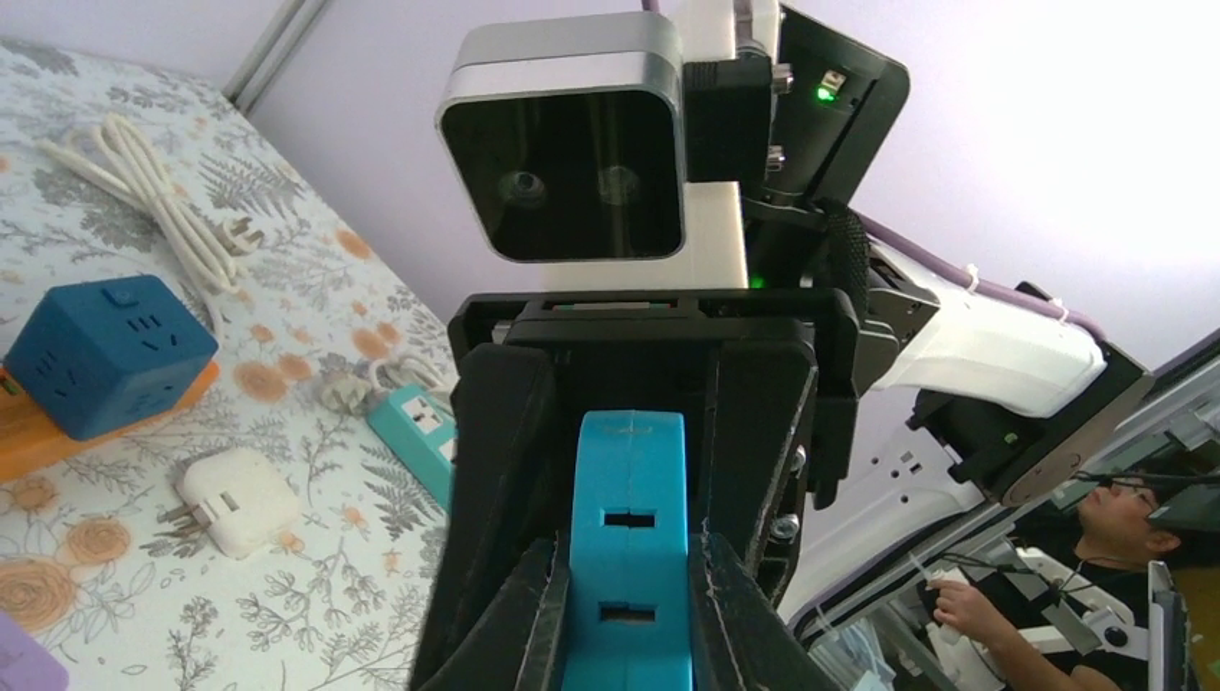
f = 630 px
How wide is the plug at (239,500) where the fingers would close on it, in mm? A rough figure will do. Digits only.

69

How much distance separates the camera from the dark blue cube socket, in mm? A rough figure will do. Digits only.

305

How far does the camera sit from the plug at (239,500), in mm? A rough figure will do. Digits only.

389

